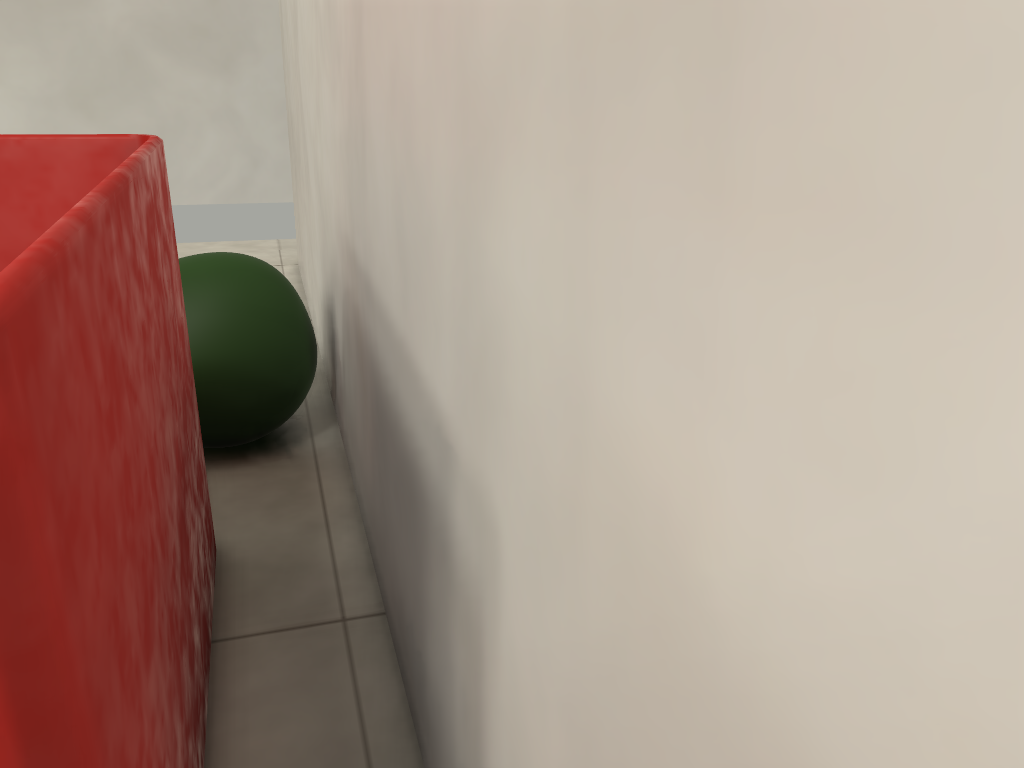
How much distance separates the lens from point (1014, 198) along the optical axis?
11.5 centimetres

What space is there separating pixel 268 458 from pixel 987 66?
51.75 inches

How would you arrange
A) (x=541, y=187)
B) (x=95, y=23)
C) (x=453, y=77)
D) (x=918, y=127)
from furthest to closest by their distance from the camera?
(x=95, y=23), (x=453, y=77), (x=541, y=187), (x=918, y=127)

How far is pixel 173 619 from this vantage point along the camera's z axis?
0.65m

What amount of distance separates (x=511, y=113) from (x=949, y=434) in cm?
24.5

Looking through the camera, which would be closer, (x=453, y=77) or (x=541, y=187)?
(x=541, y=187)

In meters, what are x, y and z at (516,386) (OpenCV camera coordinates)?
(0.002, 0.001, 0.361)

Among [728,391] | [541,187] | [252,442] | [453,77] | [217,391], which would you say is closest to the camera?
[728,391]

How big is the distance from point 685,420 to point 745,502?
0.03 m

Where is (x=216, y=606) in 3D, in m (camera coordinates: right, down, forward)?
(-0.353, 0.266, 0.975)

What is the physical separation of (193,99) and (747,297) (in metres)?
3.67

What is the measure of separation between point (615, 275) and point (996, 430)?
0.457 ft

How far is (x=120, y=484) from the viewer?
484 millimetres

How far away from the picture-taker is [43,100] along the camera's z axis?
3231 millimetres

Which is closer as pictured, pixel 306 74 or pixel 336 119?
pixel 336 119

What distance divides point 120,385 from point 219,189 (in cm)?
330.1

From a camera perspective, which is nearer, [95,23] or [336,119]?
[336,119]

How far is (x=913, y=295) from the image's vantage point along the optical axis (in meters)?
0.14

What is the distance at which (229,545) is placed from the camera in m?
1.10

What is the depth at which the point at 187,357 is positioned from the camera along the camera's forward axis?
0.93 metres

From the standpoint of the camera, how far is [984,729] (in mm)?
128

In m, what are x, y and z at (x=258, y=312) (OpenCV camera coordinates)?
(-0.389, -0.110, 1.251)

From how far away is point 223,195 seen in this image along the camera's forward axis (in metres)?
3.55
